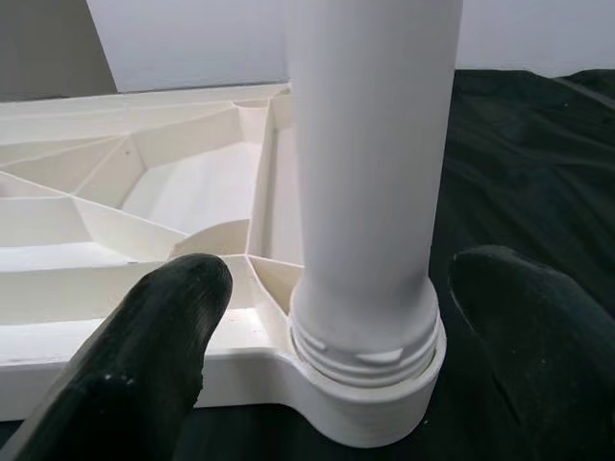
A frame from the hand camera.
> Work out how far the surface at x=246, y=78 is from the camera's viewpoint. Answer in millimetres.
~473 mm
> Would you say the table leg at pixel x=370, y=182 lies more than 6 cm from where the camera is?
yes
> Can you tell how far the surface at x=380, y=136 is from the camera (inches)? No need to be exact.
~3 in
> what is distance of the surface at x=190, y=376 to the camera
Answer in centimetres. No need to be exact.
~7 cm
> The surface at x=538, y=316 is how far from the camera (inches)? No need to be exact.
~3 in
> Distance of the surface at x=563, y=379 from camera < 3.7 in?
yes
